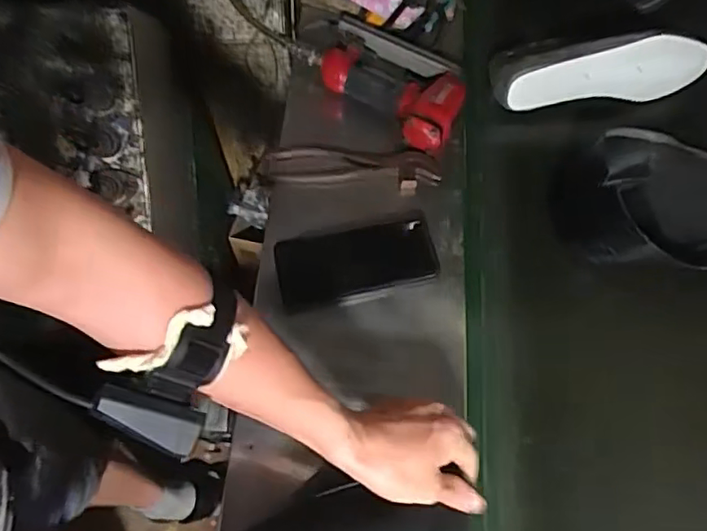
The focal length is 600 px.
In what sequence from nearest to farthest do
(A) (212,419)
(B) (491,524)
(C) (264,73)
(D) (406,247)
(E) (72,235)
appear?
(E) (72,235), (B) (491,524), (D) (406,247), (C) (264,73), (A) (212,419)

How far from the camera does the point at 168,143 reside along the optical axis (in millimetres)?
1035

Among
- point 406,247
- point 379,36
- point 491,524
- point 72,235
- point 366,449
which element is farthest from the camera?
point 379,36

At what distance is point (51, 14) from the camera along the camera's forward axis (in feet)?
2.611

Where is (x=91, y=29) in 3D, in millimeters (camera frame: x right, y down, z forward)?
(-356, -320, 815)

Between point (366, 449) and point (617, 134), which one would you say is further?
point (617, 134)

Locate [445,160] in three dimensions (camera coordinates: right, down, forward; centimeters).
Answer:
(10.7, -12.3, 69.8)

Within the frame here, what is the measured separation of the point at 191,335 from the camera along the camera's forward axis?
1.212 feet

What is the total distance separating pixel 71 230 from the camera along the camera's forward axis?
1.103 feet

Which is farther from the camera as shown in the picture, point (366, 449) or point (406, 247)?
point (406, 247)

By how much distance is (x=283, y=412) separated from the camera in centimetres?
42.4

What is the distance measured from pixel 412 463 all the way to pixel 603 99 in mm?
561

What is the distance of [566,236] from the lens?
2.263ft

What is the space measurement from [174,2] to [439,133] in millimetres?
737

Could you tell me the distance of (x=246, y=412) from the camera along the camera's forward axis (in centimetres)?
43.1

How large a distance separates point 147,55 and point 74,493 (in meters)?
0.626

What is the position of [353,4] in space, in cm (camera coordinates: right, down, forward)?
(-0.1, -38.1, 87.6)

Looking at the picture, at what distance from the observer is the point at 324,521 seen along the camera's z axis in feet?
1.544

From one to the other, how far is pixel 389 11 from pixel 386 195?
1.030ft

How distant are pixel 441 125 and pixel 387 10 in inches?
10.50

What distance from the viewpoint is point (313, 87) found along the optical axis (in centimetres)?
78.1

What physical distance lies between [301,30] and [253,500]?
2.069 feet
